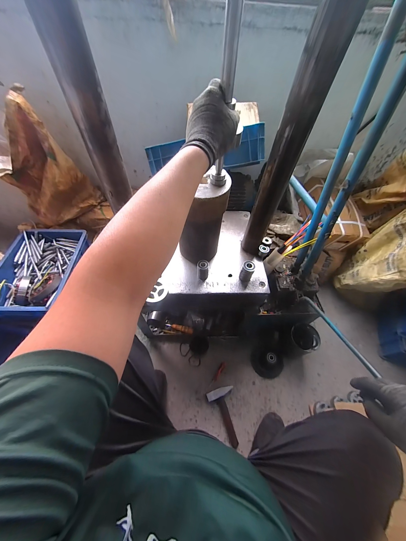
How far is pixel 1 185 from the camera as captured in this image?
1.134 metres

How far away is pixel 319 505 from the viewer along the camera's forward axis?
35.3cm

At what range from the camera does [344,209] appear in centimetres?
98.1

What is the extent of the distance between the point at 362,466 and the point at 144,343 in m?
0.807

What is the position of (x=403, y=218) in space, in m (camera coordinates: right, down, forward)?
(0.837, -0.216, 0.802)

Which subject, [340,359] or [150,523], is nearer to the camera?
[150,523]

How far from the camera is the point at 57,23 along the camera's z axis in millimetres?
266

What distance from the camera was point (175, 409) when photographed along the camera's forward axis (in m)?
0.789

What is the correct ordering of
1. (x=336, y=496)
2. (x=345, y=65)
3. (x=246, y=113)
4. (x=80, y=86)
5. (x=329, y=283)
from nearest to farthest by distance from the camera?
(x=80, y=86) < (x=336, y=496) < (x=246, y=113) < (x=345, y=65) < (x=329, y=283)

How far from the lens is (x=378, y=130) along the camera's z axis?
1.253 ft

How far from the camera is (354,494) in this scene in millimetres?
351

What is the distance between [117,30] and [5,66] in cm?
46.0

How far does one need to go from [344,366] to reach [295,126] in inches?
39.33

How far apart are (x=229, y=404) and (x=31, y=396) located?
84.0 centimetres

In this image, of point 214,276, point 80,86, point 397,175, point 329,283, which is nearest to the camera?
point 80,86

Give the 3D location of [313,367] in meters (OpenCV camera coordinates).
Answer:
(0.539, 0.470, 0.935)

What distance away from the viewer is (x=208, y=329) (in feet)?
3.092

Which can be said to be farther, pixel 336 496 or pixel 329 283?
pixel 329 283

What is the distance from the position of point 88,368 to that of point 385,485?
56.4cm

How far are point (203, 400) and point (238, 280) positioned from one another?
1.857 ft

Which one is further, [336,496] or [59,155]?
[59,155]

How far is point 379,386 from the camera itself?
0.310 metres

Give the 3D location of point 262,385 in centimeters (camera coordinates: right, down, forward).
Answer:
(26.2, 51.0, 85.4)
